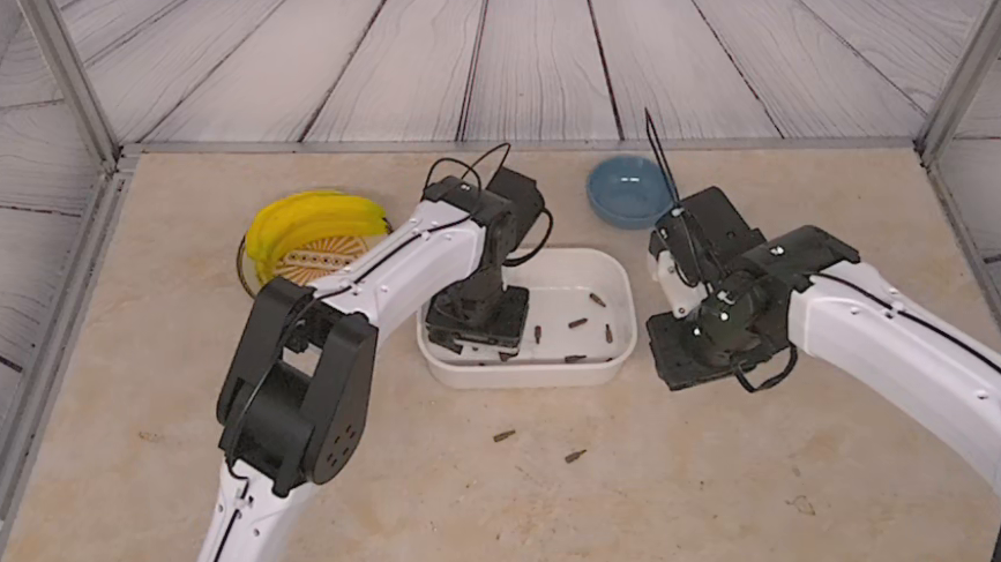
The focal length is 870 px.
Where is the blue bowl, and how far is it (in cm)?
(621, 190), 116.5 cm
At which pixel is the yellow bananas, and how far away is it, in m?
(283, 223), 1.078 m
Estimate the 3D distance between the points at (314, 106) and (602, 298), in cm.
48.2
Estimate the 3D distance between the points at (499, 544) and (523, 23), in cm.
62.7
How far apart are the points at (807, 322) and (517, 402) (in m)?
0.45
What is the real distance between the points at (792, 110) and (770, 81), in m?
0.07
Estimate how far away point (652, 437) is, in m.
0.95
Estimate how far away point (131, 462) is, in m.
0.94
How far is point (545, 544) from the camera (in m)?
0.88
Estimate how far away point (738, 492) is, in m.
0.91
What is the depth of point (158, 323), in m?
1.05
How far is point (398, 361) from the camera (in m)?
1.01
